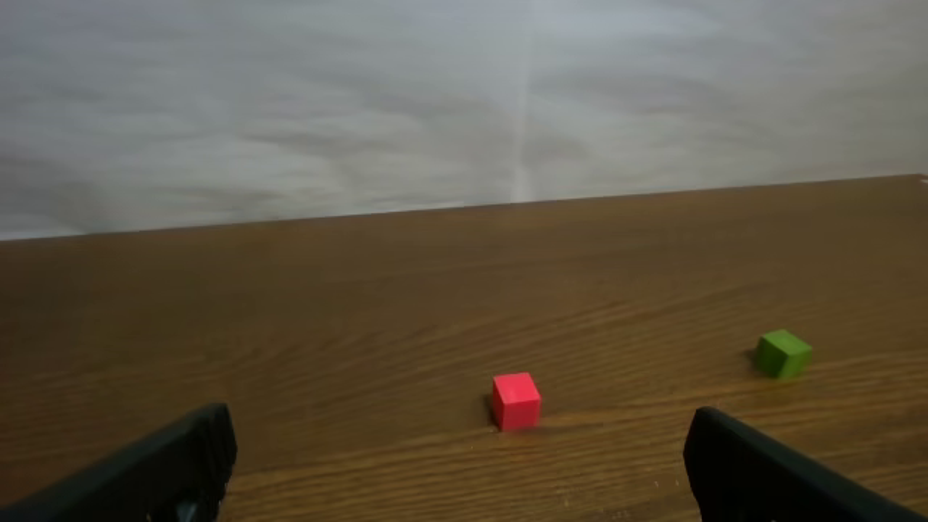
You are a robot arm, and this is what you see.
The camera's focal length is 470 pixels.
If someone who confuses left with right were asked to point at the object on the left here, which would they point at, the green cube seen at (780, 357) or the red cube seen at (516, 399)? the green cube
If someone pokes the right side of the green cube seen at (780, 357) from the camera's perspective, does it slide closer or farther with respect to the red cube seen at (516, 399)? closer
